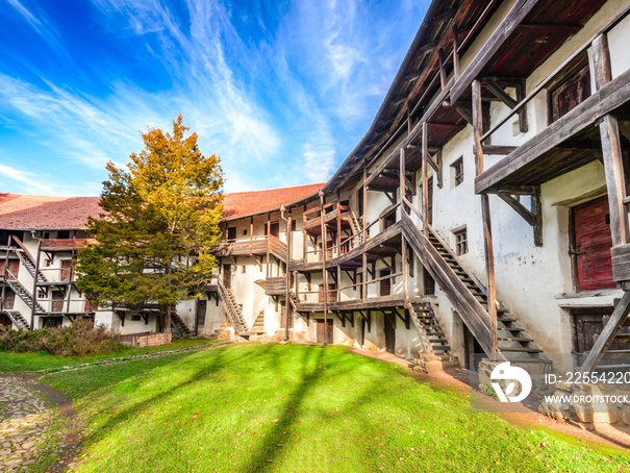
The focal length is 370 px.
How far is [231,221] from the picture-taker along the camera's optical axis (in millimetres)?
29236

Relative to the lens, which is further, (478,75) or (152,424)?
(478,75)

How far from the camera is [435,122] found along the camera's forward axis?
1230cm

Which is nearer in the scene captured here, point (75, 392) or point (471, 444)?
point (471, 444)

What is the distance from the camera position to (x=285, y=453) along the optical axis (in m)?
5.74

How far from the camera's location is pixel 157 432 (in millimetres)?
6801

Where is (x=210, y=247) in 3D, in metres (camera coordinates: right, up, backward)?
(-6.66, -0.70, -23.65)

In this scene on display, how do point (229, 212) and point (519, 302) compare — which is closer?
point (519, 302)

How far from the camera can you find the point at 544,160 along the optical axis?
6.98 metres

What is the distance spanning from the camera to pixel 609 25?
16.8ft

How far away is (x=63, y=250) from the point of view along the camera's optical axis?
2882cm

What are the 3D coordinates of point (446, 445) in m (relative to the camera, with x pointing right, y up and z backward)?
(1.96, -3.13, -5.66)

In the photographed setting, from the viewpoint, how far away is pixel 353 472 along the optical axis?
16.7 feet

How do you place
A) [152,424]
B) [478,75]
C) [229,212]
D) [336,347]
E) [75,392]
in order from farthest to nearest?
[229,212] > [336,347] > [75,392] > [478,75] > [152,424]

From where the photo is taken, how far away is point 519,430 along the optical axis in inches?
230

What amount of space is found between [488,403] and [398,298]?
5.70 m

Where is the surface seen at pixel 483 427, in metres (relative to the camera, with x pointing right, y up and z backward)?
(2.73, -3.10, -6.14)

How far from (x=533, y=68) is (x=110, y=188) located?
2091cm

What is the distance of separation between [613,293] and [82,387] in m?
13.4

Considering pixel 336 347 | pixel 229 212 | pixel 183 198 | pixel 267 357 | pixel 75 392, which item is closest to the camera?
pixel 75 392

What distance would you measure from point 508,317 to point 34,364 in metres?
17.5

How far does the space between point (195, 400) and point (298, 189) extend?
894 inches

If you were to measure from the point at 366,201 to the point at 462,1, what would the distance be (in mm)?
10084
